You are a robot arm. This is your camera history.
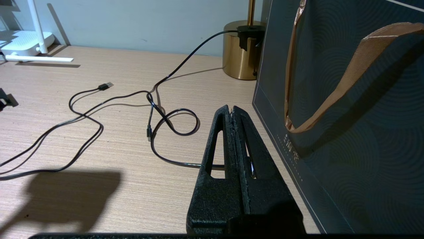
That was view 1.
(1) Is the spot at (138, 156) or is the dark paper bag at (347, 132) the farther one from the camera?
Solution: the spot at (138, 156)
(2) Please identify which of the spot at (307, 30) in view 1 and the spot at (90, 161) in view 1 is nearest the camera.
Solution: the spot at (307, 30) in view 1
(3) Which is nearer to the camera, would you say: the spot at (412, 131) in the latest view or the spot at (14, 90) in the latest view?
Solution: the spot at (412, 131) in the latest view
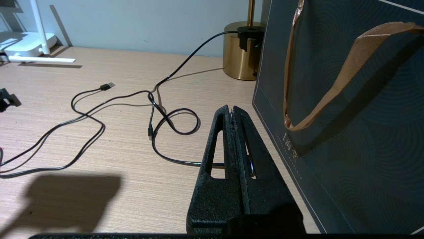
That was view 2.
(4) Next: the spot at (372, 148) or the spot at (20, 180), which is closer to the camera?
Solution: the spot at (372, 148)
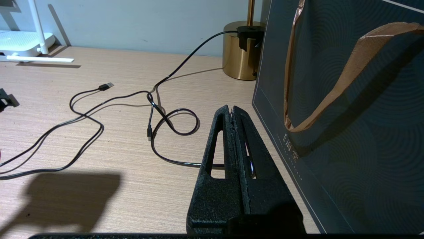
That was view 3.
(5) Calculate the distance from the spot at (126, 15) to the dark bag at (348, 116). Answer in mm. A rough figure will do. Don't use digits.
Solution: six hundred millimetres
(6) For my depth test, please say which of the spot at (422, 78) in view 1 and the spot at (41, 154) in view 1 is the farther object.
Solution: the spot at (41, 154) in view 1
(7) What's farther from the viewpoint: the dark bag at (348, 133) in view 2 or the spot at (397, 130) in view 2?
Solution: the dark bag at (348, 133) in view 2
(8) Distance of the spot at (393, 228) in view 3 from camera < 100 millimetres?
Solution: no
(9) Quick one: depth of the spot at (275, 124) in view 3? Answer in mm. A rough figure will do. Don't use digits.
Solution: three hundred eighty millimetres
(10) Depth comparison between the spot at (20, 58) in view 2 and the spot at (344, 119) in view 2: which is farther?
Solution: the spot at (20, 58) in view 2
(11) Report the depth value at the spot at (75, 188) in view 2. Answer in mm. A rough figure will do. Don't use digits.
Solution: three hundred twenty-four millimetres
